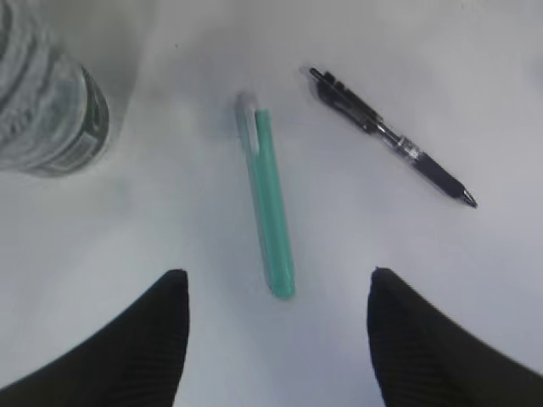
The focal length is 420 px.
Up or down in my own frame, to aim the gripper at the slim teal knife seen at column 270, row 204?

Down.

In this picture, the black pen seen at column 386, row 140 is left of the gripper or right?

Right.

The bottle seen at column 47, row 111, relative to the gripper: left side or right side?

Left.

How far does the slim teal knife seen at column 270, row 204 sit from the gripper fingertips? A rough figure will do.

137 mm.

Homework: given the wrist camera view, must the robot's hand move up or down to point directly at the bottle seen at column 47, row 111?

Up.

